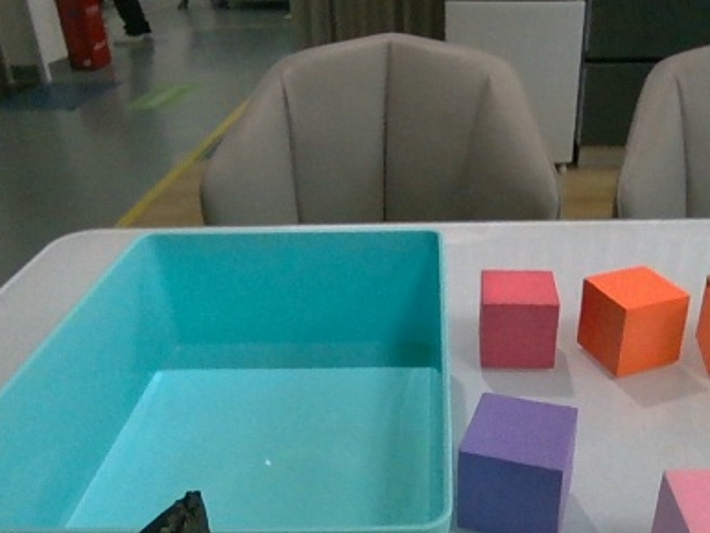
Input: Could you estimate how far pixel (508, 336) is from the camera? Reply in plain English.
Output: The estimated depth of pixel (508, 336) from the camera is 55.2 cm.
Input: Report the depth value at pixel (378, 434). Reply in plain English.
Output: The depth of pixel (378, 434) is 50.4 cm.
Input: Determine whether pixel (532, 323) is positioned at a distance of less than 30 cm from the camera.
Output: no
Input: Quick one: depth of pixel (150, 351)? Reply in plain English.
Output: The depth of pixel (150, 351) is 58.1 cm.
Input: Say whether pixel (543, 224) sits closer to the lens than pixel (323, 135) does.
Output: yes
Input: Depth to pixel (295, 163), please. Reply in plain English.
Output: Judging by eye, pixel (295, 163) is 106.3 cm from the camera.
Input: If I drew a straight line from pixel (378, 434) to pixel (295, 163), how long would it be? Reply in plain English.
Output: In the real scene, pixel (378, 434) and pixel (295, 163) are separated by 62.4 cm, point to point.
